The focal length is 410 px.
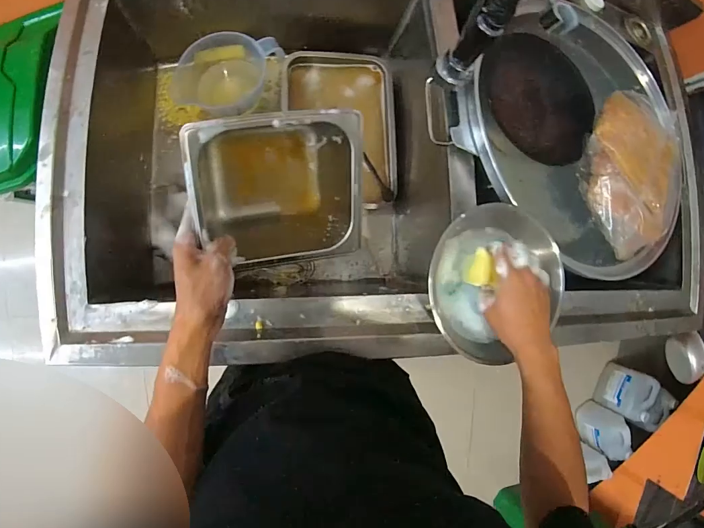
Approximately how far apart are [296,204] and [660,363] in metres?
1.476

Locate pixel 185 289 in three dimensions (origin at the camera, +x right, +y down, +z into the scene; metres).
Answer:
(-0.157, 0.022, 0.368)

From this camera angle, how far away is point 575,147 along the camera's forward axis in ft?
2.245

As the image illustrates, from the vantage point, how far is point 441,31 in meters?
0.554

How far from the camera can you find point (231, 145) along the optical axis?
481mm

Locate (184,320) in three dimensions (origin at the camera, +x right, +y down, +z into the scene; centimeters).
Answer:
(-15.6, 5.1, 36.2)

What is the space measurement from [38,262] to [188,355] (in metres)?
0.304

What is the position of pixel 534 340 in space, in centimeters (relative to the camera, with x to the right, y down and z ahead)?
(20.3, 8.0, 42.1)

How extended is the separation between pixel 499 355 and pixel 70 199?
60.4 centimetres

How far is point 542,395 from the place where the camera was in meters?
0.395

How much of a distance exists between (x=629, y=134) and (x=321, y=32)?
60.0 cm

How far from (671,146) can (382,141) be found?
1.851 feet

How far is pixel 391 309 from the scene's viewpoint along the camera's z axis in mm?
540

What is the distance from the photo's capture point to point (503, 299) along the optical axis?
0.447 metres

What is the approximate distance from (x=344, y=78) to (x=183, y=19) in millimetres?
333

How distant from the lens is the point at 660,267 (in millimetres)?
663

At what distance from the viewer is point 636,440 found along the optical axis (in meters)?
1.193

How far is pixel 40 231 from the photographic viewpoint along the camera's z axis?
447mm
